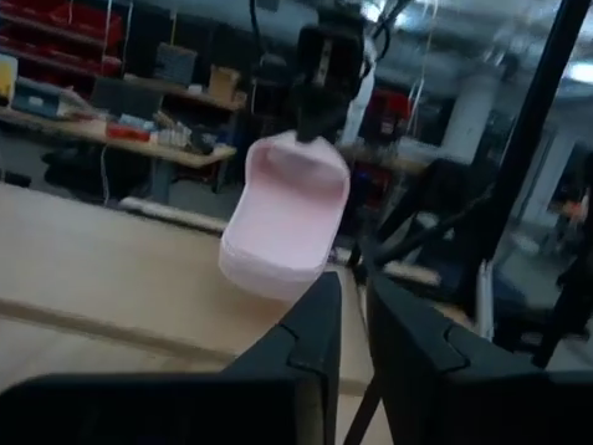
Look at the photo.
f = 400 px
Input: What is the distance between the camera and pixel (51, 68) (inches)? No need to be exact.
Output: 179
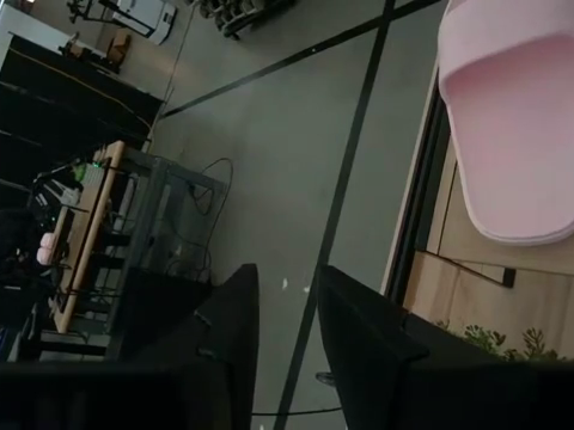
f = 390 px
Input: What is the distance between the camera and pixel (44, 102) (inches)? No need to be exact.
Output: 140
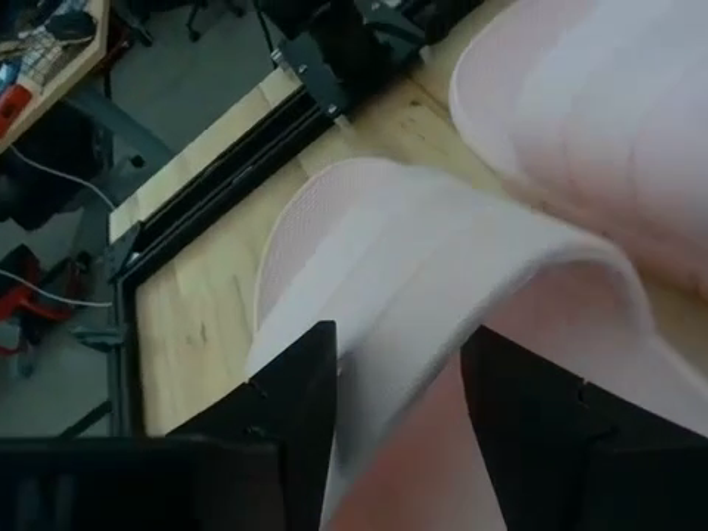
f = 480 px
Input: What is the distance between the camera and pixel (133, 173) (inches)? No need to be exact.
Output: 95
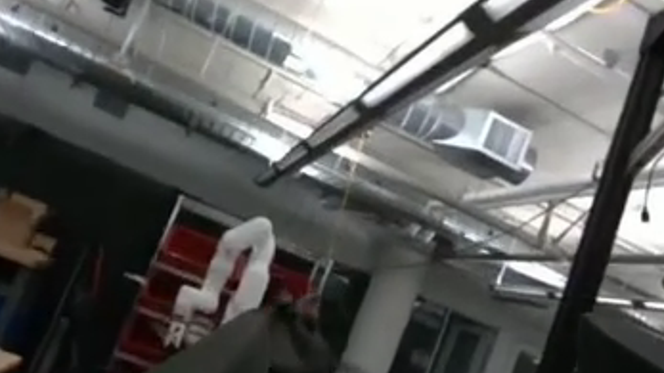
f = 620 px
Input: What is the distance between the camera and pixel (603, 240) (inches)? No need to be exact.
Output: 32
